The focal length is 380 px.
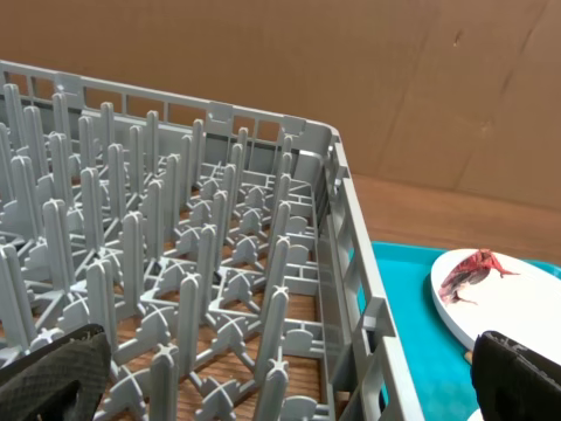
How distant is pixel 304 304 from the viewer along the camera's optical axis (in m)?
0.34

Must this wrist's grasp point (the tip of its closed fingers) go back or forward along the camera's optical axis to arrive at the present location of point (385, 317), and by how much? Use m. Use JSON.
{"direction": "forward", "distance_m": 0.117}

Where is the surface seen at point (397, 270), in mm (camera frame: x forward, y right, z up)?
(411, 129, -66)

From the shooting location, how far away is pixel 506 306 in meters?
0.38

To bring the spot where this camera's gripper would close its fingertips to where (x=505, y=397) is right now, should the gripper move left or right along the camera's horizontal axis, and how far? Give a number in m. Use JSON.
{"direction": "right", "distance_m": 0.047}

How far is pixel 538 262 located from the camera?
17.64 inches

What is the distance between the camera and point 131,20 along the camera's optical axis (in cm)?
51.8

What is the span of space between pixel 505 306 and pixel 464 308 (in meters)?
0.05

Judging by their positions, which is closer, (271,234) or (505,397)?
(505,397)

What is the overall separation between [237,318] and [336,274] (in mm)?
85

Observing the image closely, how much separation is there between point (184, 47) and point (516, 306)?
522 millimetres

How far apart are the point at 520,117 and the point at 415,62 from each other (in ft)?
0.64

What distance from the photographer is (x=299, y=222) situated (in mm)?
423

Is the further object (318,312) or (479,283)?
(479,283)

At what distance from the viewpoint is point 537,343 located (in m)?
0.34

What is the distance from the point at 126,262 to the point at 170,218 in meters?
0.11

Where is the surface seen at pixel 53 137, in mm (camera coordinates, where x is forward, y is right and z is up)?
(369, -217, 70)

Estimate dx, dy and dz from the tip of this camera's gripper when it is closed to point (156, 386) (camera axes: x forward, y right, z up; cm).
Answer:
(8.2, -6.0, -4.8)

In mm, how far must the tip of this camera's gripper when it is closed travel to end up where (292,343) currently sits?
191

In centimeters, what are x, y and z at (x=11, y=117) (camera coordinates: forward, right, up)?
(42.7, -29.8, 10.3)

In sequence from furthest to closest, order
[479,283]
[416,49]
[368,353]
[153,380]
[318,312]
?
1. [416,49]
2. [479,283]
3. [318,312]
4. [368,353]
5. [153,380]

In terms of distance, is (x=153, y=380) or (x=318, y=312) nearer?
(x=153, y=380)

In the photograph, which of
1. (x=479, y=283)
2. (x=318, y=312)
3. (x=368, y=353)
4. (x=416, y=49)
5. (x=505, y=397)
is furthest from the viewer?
(x=416, y=49)

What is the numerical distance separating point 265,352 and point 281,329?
0.02m

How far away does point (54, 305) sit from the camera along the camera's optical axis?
0.28 meters

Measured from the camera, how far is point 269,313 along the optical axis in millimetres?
220

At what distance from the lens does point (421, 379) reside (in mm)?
293
